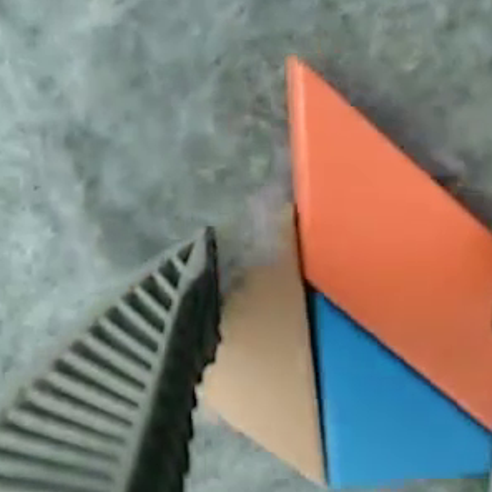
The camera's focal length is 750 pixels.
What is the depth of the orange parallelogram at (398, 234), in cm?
12.3
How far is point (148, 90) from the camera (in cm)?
12.5
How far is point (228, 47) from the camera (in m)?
0.124
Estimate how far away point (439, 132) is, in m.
0.127
